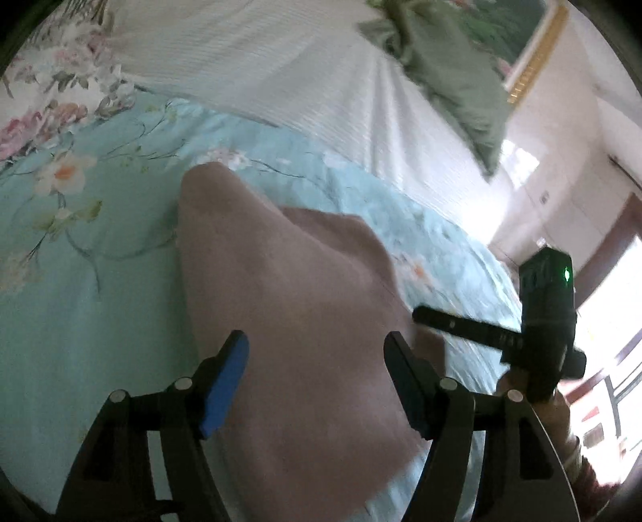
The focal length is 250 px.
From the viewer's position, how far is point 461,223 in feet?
2.48

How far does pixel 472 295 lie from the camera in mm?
464

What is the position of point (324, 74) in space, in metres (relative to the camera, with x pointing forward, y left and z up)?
(0.359, -0.013, 0.367)

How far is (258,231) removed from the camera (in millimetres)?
189

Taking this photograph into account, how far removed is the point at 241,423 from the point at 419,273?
387mm

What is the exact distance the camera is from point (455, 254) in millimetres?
539

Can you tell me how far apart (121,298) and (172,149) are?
0.22m

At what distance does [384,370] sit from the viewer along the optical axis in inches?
7.25

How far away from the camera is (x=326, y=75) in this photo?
36.1cm

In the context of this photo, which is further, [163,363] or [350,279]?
[350,279]

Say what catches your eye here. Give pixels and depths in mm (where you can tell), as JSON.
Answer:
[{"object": "light blue floral bedsheet", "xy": [80, 249]}, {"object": "crumpled green cloth", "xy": [449, 80], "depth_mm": 391}, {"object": "pink garment", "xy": [305, 288], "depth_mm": 186}, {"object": "white ribbed cover", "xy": [281, 60], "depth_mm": 325}]

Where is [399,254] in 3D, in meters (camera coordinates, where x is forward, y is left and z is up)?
(0.424, -0.144, 0.028)

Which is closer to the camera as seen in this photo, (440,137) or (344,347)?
(344,347)

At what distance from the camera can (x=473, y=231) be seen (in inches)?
31.67

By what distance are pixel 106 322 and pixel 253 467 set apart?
13.5cm

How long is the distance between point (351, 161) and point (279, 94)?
218 millimetres

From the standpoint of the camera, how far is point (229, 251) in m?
0.17

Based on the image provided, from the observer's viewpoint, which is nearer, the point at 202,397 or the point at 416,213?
the point at 202,397
